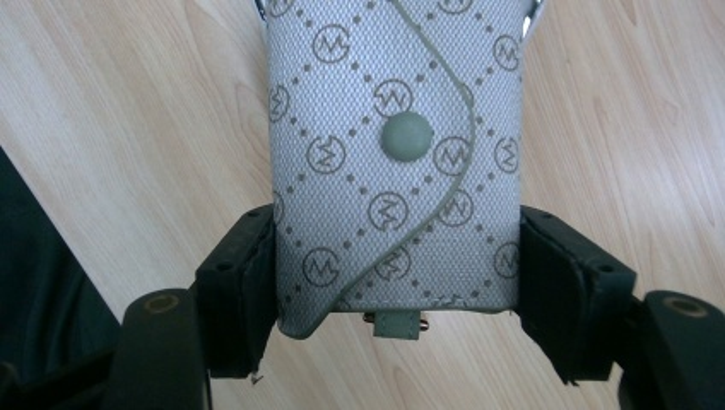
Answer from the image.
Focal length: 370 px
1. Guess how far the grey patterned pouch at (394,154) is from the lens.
79 mm
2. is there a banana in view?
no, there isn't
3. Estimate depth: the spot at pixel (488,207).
82 mm
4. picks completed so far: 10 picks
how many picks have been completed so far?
10 picks
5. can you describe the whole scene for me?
a black gripper is holding a grey patterned pouch from both sides over a light wood-look surface. the pouch has a curved flap with green-grey trim, a round button and a repeating circled logo print. there's something dark at the left edge of the view.
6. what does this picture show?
a grey pouch with a circled logo pattern and a round green-grey button, held between two black gripper fingers above a light wood-look surface.
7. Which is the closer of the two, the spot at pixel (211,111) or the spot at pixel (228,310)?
The spot at pixel (228,310)
